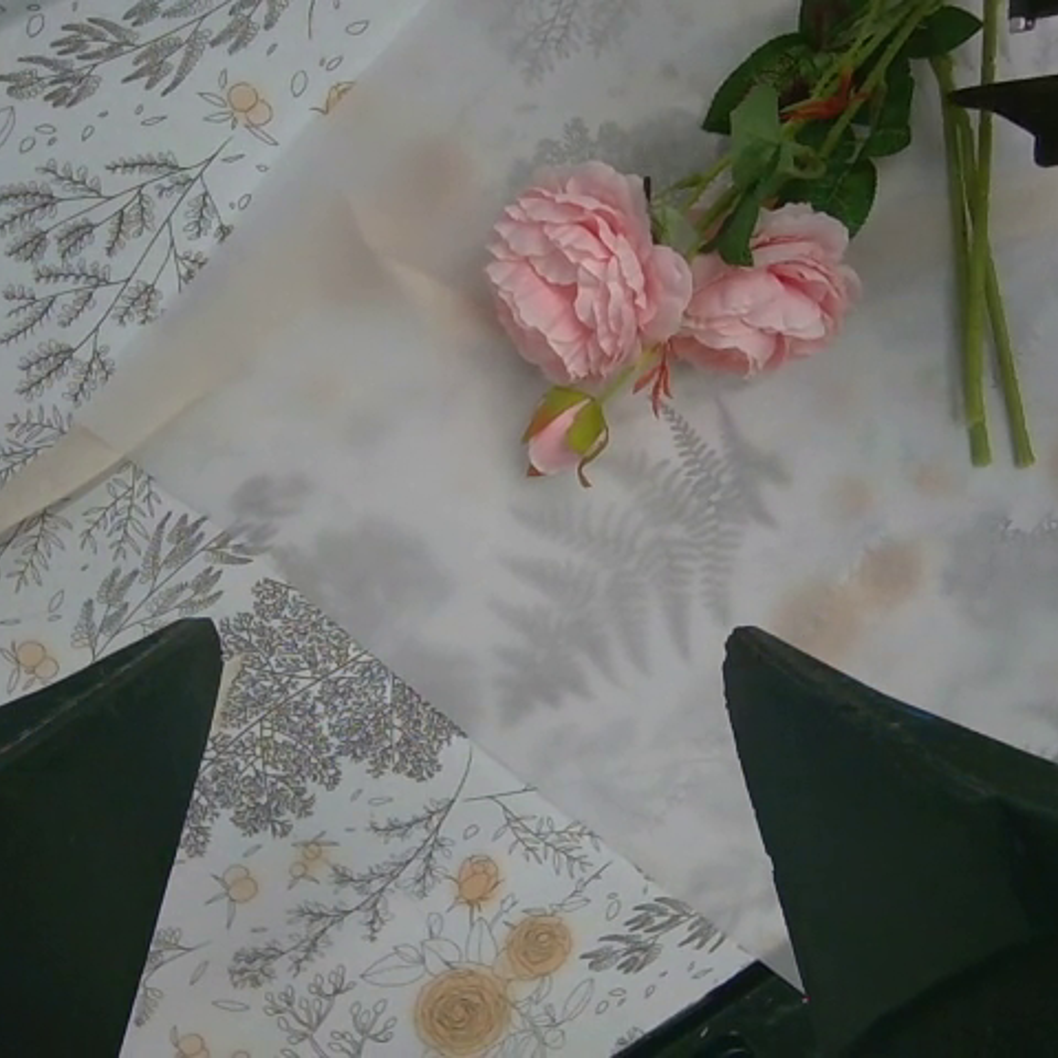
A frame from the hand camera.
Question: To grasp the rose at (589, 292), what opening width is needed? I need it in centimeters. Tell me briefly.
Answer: 5.7 cm wide.

